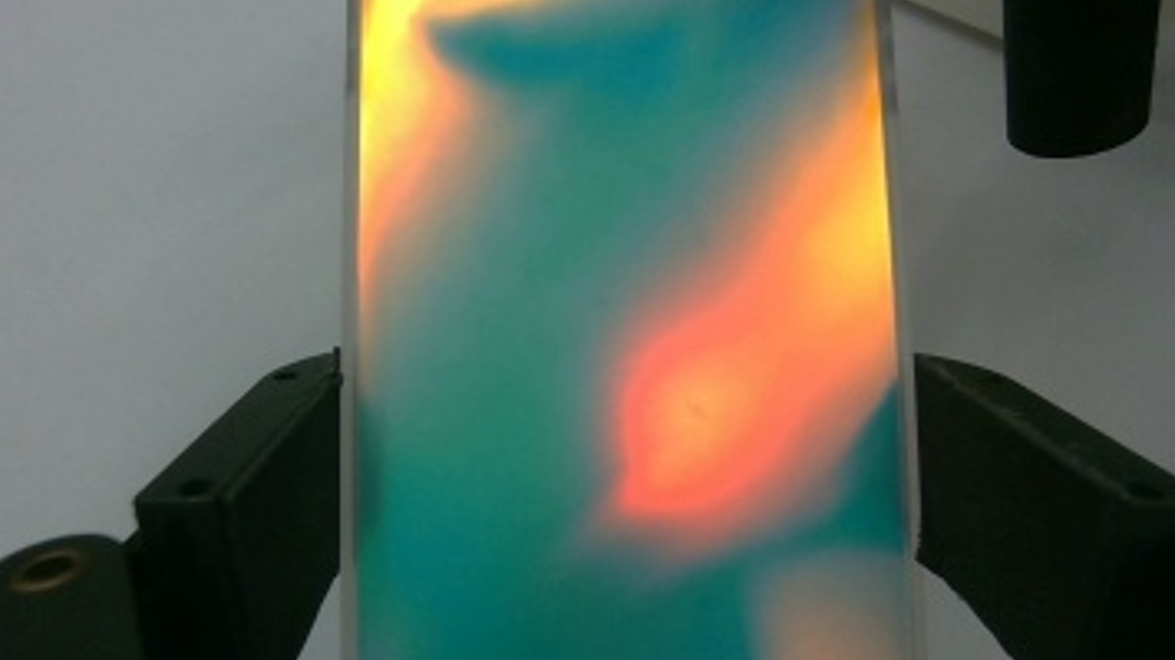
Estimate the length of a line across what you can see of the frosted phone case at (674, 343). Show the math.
Real span: about 6.2 cm
Edges: (358, 343), (892, 343)
Span in pixels = 892 - 358 = 534 px
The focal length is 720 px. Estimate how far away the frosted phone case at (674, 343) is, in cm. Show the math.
Depth = focal length * real span / span in pixels = 720 * 6.2 / 534 = 8.4 cm
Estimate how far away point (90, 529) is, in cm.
16.9
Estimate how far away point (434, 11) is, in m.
0.08
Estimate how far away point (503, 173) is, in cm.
8.3
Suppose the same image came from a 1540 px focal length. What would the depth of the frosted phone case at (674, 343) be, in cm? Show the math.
Depth = focal length * real span / span in pixels = 1540 * 6.2 / 534 = 17.9 cm
